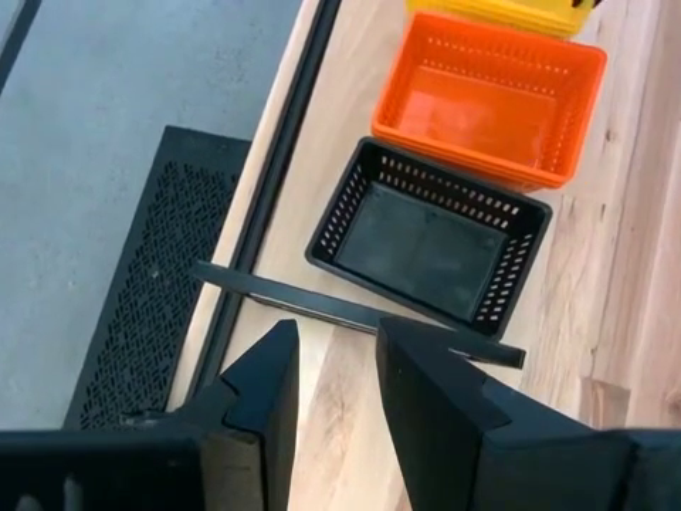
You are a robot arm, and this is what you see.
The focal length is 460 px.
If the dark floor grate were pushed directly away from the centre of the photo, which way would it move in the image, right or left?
Left.
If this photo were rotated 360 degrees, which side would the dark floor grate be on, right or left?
Left.
